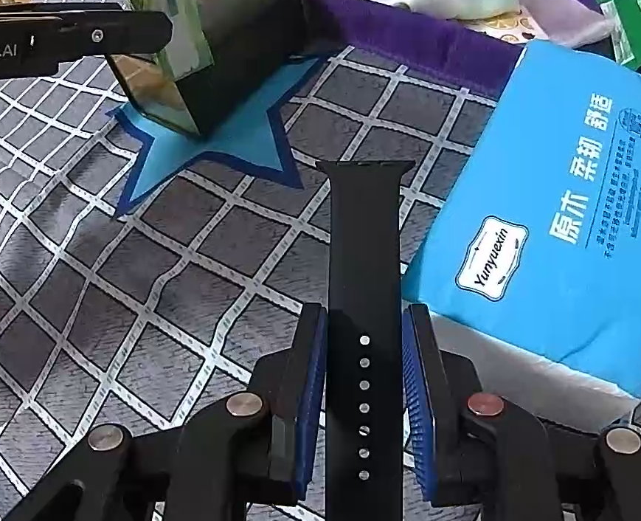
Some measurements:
Which sits closer to the camera, the surface at 175,141 or the surface at 331,508, in this frame?
[A] the surface at 175,141
[B] the surface at 331,508
=> [B]
What is the distance between the camera and the surface at 479,4?
[A] 64 millimetres
[B] 254 millimetres
[C] 160 millimetres
[D] 101 millimetres
=> [B]
How far is the surface at 525,142 from where the picture was taken?
[A] 154 millimetres
[B] 98 millimetres
=> [A]
Please tell me whether the surface at 554,322 or the surface at 487,111 is farther from the camera.
[A] the surface at 487,111
[B] the surface at 554,322
=> [A]
i need the depth for the surface at 220,22
[A] 117 millimetres
[B] 230 millimetres
=> [B]
